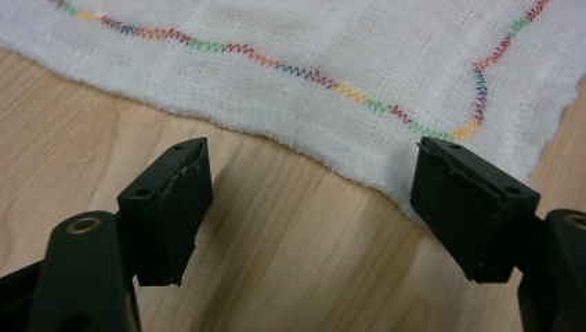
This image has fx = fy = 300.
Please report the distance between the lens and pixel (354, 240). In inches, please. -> 4.0 in
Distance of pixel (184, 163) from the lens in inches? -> 3.1 in
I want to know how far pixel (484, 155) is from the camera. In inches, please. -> 4.4 in
